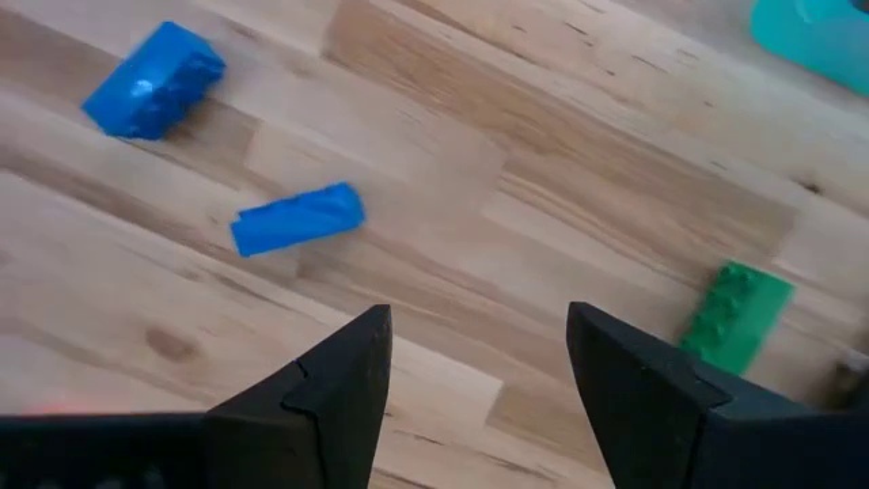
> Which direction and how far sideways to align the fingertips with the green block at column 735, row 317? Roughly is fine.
Best guess: 14 cm to the right.
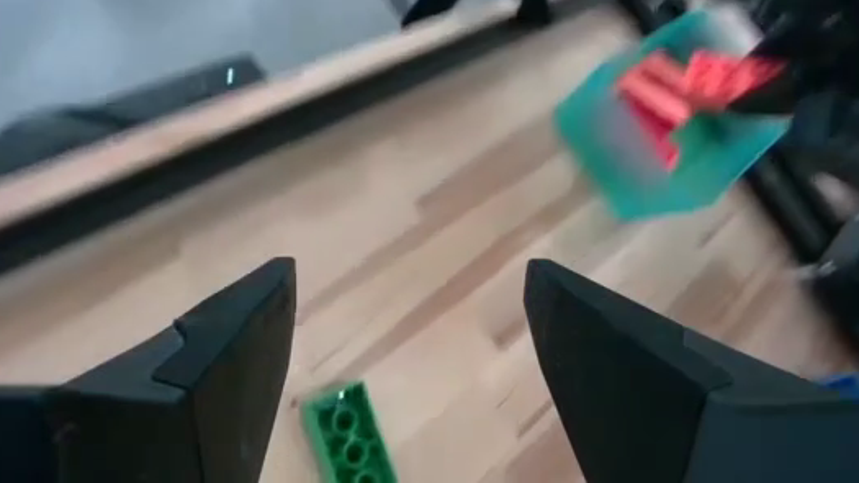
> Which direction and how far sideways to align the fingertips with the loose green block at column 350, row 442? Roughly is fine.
Best guess: 2 cm to the left.
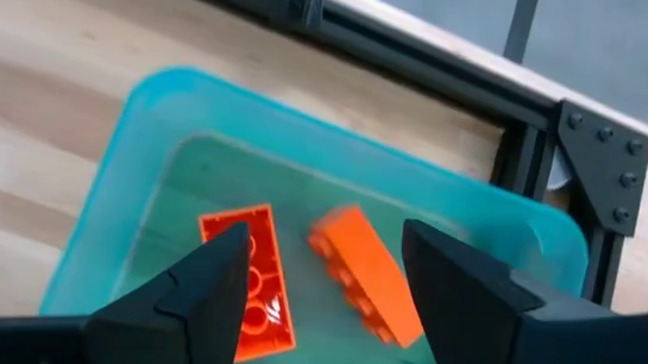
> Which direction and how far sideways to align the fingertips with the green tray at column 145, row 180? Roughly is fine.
Best guess: 8 cm to the left.
